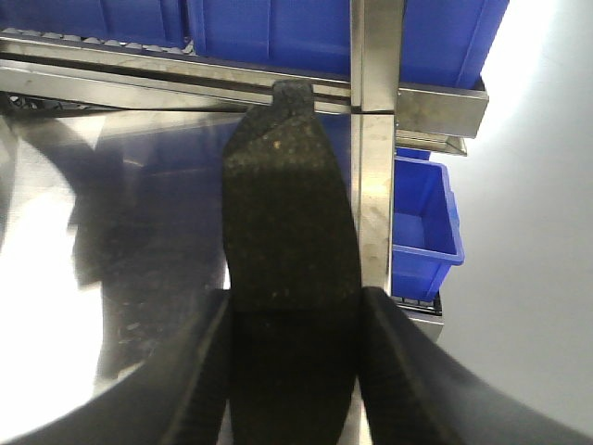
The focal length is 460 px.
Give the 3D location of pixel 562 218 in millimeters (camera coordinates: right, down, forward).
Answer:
(1014, 40, 1756)

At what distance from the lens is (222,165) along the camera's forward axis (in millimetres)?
105

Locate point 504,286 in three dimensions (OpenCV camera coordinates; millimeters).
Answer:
(678, 255, 1502)

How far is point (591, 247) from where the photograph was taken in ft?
5.328

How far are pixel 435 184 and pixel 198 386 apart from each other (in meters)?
1.504

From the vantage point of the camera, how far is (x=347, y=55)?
691mm

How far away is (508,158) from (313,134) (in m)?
2.103

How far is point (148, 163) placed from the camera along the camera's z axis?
0.587 m

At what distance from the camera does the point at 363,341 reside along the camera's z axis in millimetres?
113

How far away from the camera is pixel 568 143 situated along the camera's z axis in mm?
2029

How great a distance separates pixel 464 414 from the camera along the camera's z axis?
0.220ft

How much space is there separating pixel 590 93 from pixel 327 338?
2.712m

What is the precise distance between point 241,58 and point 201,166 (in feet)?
0.780

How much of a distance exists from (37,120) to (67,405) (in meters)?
0.493

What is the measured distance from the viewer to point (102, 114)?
2.263 feet

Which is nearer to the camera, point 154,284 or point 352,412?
point 352,412

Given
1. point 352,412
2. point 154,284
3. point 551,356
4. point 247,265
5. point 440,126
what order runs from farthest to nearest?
point 551,356, point 440,126, point 154,284, point 352,412, point 247,265

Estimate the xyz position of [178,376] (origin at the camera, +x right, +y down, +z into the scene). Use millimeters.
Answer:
(-20, 29, 80)

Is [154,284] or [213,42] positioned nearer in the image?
[154,284]

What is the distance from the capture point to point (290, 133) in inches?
4.10

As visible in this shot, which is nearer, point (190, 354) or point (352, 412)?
point (190, 354)

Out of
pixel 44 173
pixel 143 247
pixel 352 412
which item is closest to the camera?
pixel 352 412

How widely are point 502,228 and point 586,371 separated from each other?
0.562 meters
